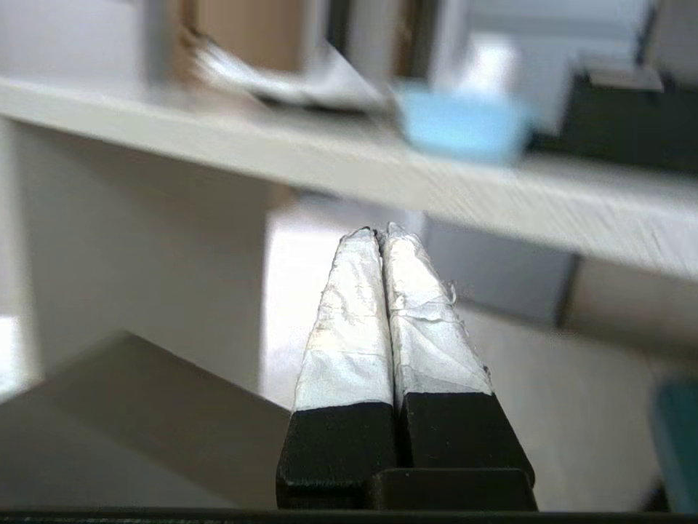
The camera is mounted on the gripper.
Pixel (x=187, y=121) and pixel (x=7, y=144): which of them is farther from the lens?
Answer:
pixel (x=7, y=144)
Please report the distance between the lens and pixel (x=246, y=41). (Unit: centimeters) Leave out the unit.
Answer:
254.8
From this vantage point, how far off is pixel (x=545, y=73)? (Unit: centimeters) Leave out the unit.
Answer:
183.3
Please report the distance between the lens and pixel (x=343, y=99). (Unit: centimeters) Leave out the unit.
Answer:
58.8
